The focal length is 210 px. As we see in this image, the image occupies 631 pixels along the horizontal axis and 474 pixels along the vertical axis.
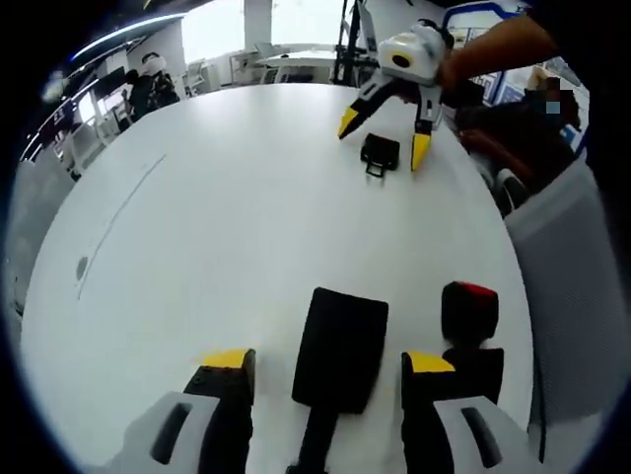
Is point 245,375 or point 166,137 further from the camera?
point 166,137

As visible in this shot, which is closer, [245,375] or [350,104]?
[245,375]

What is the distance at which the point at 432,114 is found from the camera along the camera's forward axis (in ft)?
0.66

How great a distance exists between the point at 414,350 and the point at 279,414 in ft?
0.38

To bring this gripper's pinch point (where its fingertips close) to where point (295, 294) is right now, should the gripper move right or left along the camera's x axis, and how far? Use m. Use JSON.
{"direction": "left", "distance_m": 0.028}

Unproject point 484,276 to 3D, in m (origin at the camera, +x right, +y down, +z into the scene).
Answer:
(0.177, 0.028, 0.181)

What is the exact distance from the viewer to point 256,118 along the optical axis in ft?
1.10

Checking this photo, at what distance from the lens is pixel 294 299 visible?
0.529 ft

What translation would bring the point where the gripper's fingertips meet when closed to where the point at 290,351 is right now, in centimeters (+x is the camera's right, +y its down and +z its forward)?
(-2.9, 1.4, 2.4)

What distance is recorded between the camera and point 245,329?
0.14m

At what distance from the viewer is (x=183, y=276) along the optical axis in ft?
0.53

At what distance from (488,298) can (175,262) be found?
29.0 centimetres

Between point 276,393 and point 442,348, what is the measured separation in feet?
0.45

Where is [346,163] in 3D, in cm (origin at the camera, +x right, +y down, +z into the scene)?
(2.8, -11.7, 25.6)

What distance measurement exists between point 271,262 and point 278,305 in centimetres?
4.0

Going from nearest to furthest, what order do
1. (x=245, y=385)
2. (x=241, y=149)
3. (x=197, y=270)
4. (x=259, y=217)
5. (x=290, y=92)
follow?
1. (x=245, y=385)
2. (x=197, y=270)
3. (x=259, y=217)
4. (x=241, y=149)
5. (x=290, y=92)

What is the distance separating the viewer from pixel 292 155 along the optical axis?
26.1cm

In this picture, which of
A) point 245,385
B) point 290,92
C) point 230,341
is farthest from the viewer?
point 290,92

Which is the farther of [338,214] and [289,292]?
[338,214]

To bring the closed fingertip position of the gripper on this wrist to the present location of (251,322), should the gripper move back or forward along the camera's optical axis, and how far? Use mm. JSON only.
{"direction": "forward", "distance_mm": 33}

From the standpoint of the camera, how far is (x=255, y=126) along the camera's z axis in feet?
1.02

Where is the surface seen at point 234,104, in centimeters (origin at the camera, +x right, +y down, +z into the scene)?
(-23.3, -37.7, 39.6)

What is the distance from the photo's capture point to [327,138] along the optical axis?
0.29 meters

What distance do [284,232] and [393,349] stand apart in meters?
0.14

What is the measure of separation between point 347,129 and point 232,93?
0.51m

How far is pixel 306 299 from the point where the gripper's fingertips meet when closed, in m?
0.05

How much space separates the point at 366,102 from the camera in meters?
0.23
